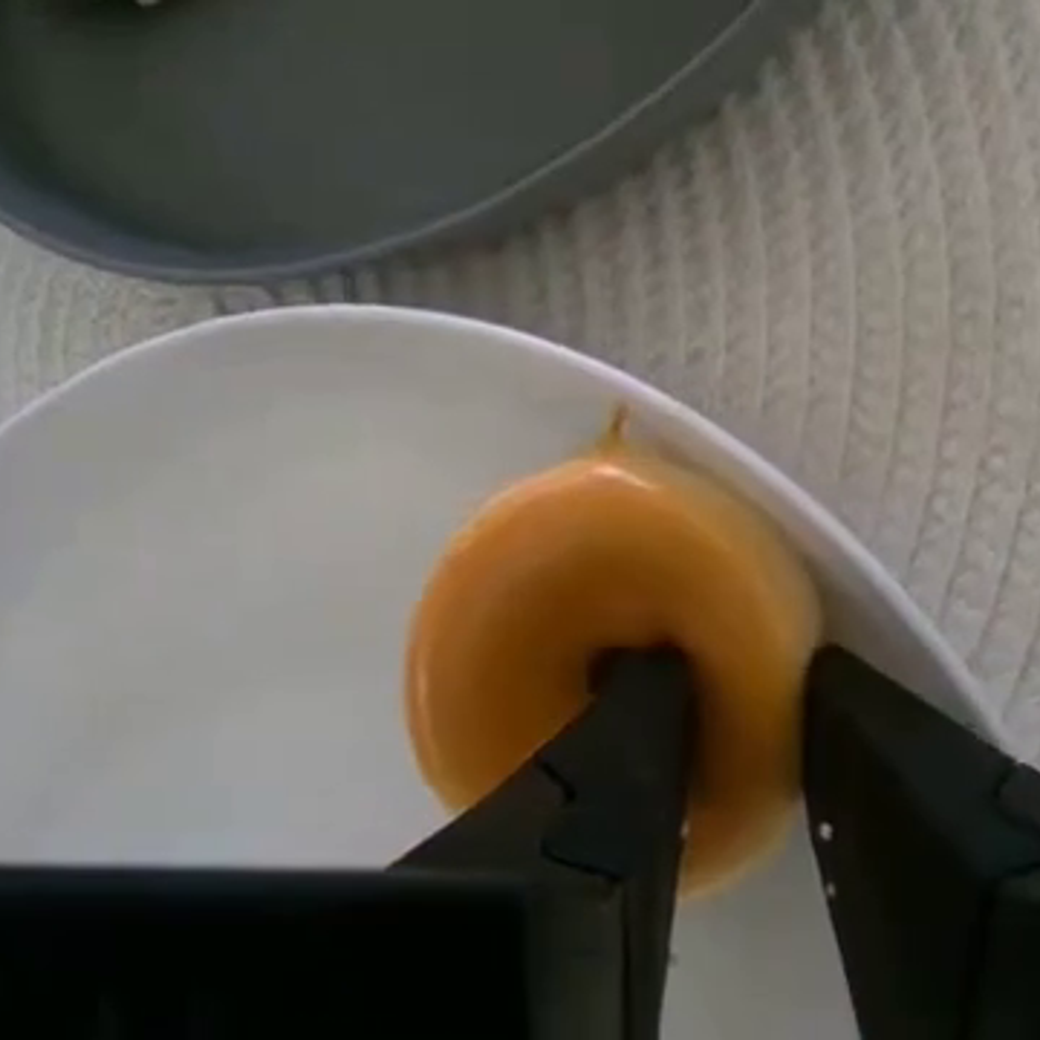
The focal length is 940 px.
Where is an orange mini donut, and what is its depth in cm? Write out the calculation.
Pixel: (567, 625)
Edge pixels: (433, 573), (797, 702)
Apparent span = √((797 - 433)² + (702 - 573)²) = 386 px
Physical span ≈ 4.1 cm
Distance from the camera = focal length · physical span / apparent span = 940 · 4.1 / 386 = 10.0 cm
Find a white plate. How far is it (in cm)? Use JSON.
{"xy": [108, 637], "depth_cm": 14.0}
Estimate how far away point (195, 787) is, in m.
0.137
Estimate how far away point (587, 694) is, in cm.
10.2
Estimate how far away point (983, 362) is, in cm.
10.6
